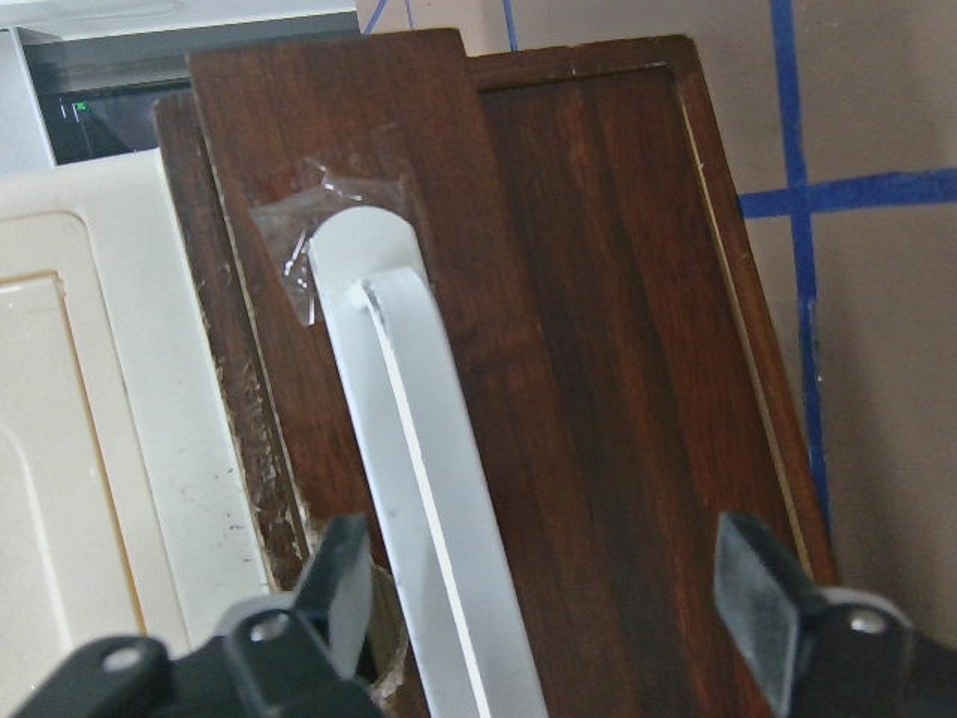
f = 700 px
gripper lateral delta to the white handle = Left: 4 centimeters.
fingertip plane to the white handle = 1 centimeter.
